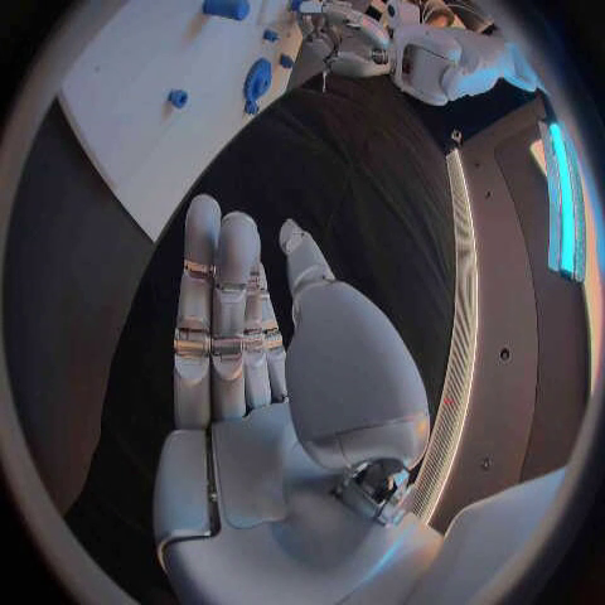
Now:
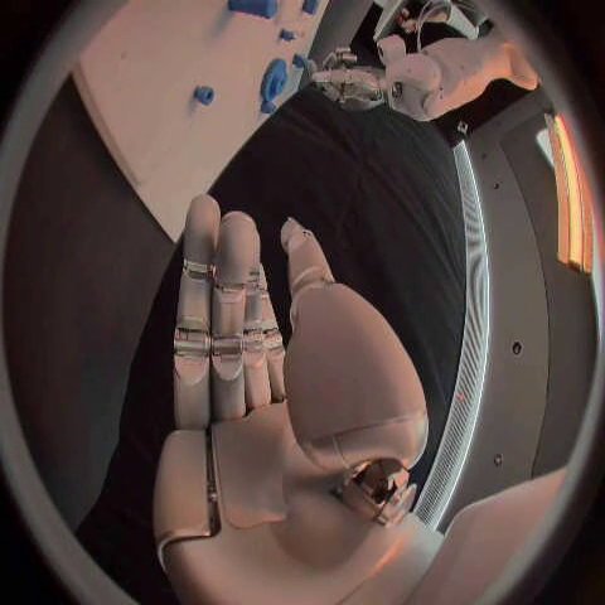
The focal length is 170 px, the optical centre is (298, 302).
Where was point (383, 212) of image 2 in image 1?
[373, 217]
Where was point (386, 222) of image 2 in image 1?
[375, 227]
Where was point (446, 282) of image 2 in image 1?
[435, 289]
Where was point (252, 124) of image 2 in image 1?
[235, 124]
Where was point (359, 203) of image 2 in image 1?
[348, 207]
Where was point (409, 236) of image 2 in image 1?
[398, 241]
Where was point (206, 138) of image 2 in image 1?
[184, 139]
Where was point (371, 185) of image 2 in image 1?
[361, 190]
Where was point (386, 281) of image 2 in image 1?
[373, 286]
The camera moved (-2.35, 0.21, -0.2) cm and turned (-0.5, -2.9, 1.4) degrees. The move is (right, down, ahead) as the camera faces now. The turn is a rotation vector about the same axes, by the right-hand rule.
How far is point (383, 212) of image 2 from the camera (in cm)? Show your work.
Same point in image 1: (373, 217)
Lens distortion: too large to triangulate
Depth: about 75.8 cm
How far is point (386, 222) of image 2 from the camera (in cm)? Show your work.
Same point in image 1: (375, 227)
Lens distortion: too large to triangulate
Depth: about 75.7 cm
